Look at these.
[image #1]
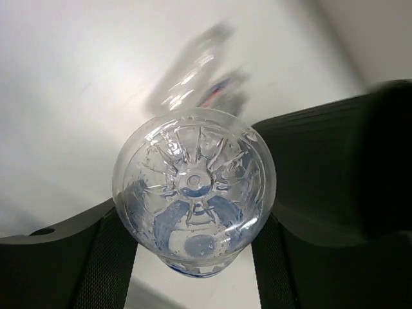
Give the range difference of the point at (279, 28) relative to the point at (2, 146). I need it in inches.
The point at (279, 28) sits 7.1 inches further back.
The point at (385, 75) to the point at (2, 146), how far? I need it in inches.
Somewhere around 31.9 inches.
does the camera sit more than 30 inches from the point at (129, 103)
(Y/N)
N
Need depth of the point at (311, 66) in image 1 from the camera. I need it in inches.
Roughly 22.6 inches from the viewpoint.
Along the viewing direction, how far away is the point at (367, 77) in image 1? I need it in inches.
It's about 25.9 inches away.
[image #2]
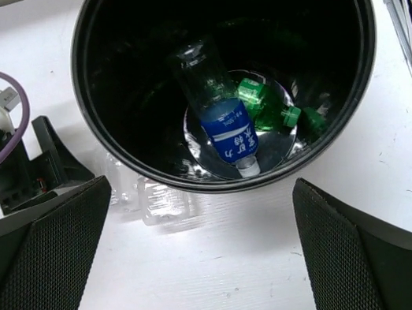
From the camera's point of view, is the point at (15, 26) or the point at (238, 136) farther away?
The point at (15, 26) sits farther back.
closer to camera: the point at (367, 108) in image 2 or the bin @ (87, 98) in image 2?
The bin @ (87, 98) in image 2, I think.
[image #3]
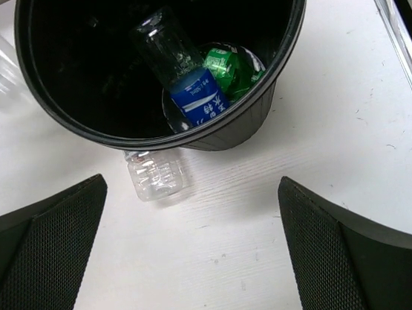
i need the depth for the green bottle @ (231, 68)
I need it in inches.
16.4 inches or so.
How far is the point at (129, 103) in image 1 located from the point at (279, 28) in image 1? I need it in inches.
14.0 inches
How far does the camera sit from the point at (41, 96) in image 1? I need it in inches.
Roughly 14.2 inches from the viewpoint.
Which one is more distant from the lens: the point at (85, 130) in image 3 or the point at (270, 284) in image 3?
The point at (270, 284) in image 3 is further away.
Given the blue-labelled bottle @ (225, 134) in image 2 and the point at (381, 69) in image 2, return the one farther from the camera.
Farther: the point at (381, 69) in image 2
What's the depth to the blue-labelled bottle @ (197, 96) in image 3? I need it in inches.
Estimated at 15.1 inches.
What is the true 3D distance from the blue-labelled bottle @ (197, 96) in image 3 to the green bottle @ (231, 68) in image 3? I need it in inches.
My estimate is 3.0 inches.
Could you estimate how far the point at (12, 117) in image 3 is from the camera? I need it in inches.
It's 22.2 inches away.
